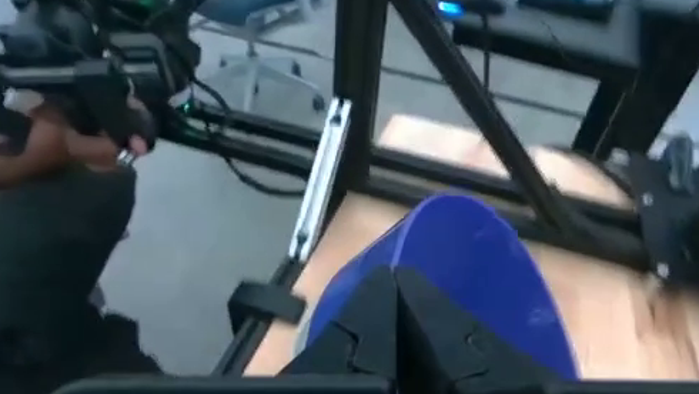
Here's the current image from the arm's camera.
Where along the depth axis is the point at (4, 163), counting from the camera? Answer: 55.6 cm
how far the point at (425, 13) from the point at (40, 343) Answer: 52.5 cm
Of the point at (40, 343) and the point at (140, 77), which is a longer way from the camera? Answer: The point at (40, 343)
